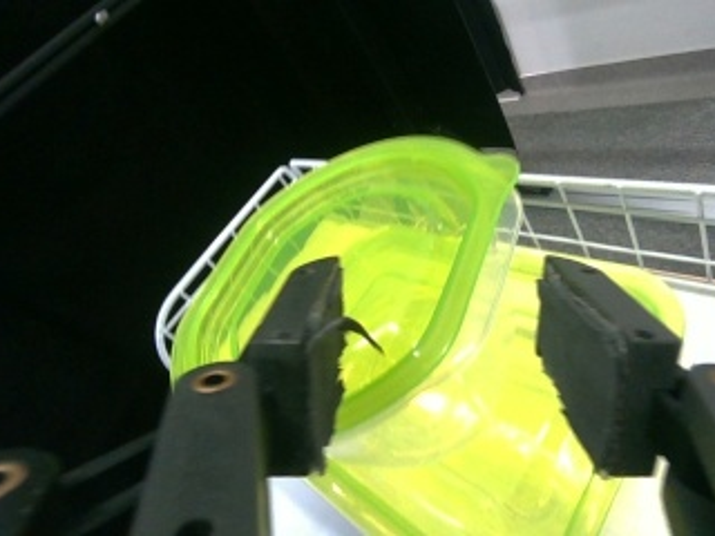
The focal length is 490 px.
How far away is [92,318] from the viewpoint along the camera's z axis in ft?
3.757

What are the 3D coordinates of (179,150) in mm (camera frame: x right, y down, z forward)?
(-411, -275, 1173)

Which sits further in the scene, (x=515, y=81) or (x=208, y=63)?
(x=515, y=81)

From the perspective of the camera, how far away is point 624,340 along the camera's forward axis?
0.068 metres

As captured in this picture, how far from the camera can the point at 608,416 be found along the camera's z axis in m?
0.072

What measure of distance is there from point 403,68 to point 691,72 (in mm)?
889

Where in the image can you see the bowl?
(376, 257)

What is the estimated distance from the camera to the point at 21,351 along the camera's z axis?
1.070 metres

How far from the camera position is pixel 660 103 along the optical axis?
1377 mm

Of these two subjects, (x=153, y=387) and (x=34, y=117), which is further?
(x=153, y=387)

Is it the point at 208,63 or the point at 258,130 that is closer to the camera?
the point at 208,63

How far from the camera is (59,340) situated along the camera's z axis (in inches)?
43.86

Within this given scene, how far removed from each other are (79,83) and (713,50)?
1615mm

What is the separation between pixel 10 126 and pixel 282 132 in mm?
586

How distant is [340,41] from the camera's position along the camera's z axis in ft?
4.163

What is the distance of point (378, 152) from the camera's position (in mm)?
162

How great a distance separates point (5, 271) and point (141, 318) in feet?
0.930

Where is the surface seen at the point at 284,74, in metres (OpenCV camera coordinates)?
(-0.187, -0.506, 1.288)

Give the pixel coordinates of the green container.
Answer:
[510, 445]
